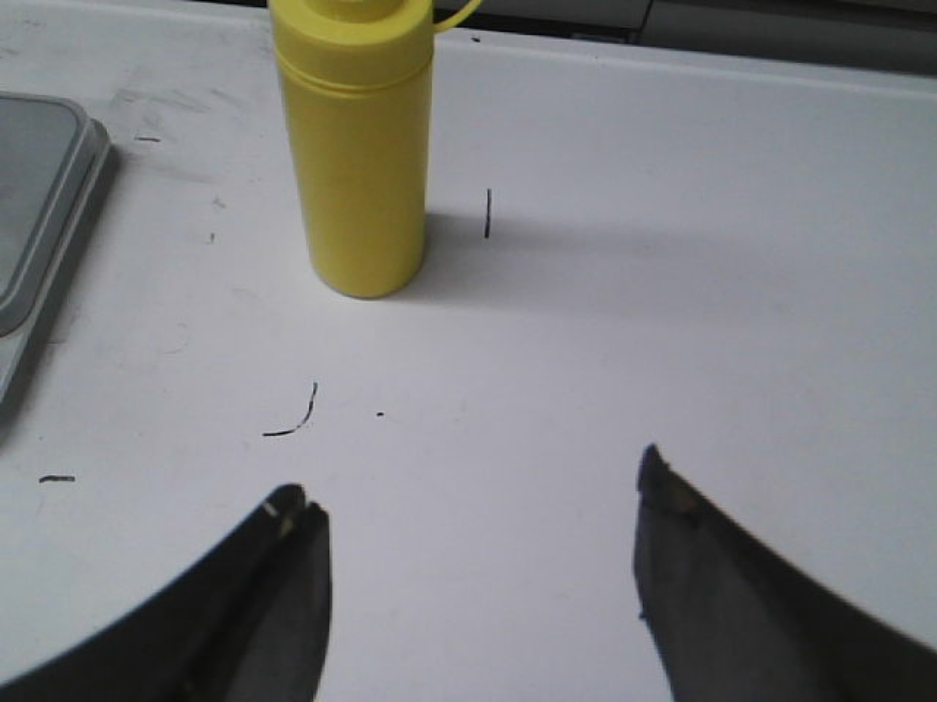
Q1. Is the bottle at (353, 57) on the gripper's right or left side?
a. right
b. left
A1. b. left

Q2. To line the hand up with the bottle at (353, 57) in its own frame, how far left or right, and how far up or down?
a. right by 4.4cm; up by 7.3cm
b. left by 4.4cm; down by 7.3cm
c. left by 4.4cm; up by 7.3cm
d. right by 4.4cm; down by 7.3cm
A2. c. left by 4.4cm; up by 7.3cm

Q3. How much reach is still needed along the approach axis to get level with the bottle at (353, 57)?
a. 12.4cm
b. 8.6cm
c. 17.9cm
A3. c. 17.9cm

